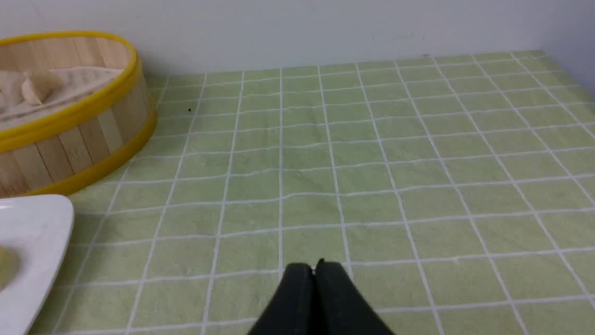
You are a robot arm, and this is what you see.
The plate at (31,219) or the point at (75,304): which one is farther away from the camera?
the plate at (31,219)
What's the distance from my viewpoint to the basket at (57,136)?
38.9 centimeters
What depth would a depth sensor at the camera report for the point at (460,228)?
35.8 centimeters
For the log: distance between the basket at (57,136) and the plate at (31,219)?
7.0 centimeters
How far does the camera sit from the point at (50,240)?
34.9 centimeters
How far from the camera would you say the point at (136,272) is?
33.5 centimeters
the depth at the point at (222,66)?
62.3 centimeters
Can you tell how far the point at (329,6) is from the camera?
57.6 centimeters
